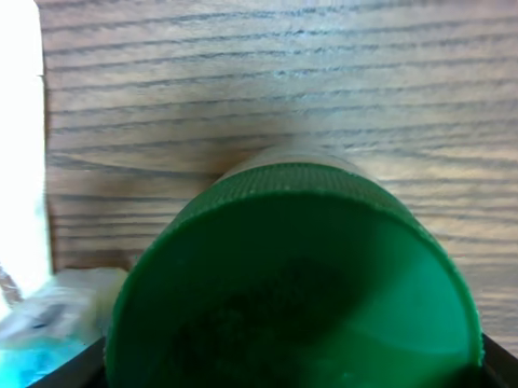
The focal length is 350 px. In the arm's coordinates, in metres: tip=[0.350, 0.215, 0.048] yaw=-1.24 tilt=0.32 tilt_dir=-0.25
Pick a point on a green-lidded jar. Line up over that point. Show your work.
Green-lidded jar: at (296, 290)
Where the gripper would land: (284, 254)
Gap right in the image ≈ -0.006 m, ignoring height (the point only appears right of the landing spot because of the viewpoint)
Gap up in the image ≈ 0.022 m, ignoring height (the point only appears below the landing spot because of the viewpoint)
Image right, in the arm's axes = (cos(yaw), sin(yaw)) = (cos(-1.24), sin(-1.24)) = (0.325, -0.946)
Image up, in the arm's axes = (-sin(yaw), cos(yaw)) = (0.946, 0.325)
Move = gap right × image right + gap up × image up = -0.006 × (0.325, -0.946) + 0.022 × (0.946, 0.325) = (0.019, 0.013) m
Goal = tip + move = (0.350, 0.215) + (0.019, 0.013) = (0.369, 0.228) m
Distance to move = √(0.019² + 0.013²) = 0.023 m
Already lined up (within 0.02 m)? 0.023 ≥ 0.02, so no
